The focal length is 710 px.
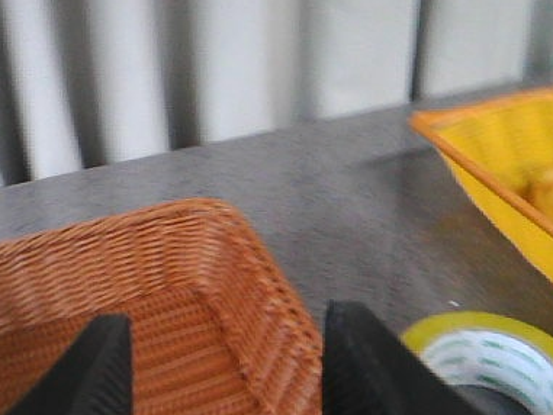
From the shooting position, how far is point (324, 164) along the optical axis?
2.380ft

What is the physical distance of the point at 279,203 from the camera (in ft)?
2.203

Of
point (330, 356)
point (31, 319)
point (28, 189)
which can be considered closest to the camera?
point (330, 356)

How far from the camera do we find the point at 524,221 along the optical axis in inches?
21.25

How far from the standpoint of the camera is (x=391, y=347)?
0.099m

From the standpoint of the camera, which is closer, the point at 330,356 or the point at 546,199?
the point at 330,356

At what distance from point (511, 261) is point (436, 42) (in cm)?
30.3

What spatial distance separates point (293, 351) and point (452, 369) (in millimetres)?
110

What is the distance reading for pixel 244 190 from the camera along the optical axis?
692mm

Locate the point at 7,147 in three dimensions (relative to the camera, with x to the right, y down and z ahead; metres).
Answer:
(-0.273, -0.061, 0.713)

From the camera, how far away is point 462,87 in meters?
0.821

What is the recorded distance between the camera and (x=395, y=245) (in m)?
0.609

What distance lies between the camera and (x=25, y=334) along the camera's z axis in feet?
1.661

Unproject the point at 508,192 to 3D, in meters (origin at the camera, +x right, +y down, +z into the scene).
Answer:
(0.179, -0.012, 0.559)

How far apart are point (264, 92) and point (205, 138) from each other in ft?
0.271

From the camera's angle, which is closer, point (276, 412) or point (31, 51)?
point (276, 412)

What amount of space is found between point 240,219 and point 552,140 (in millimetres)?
349

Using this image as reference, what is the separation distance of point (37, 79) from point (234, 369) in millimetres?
361

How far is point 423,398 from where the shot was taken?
0.086 meters

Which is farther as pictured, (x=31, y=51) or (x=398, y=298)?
(x=31, y=51)

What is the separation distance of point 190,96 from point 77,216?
0.187 metres

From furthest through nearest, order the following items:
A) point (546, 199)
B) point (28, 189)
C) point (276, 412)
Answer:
1. point (28, 189)
2. point (546, 199)
3. point (276, 412)

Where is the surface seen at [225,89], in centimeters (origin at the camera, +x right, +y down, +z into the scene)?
(-5.4, -12.6, 75.1)
